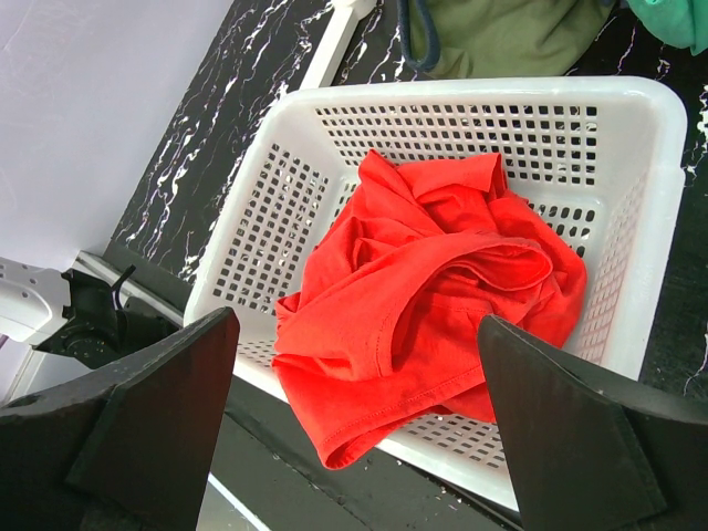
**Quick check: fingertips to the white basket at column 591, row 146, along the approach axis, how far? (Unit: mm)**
186 millimeters

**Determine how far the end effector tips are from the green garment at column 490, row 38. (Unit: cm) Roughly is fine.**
36 centimeters

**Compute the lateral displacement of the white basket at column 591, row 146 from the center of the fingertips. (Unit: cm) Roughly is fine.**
17 centimeters to the right

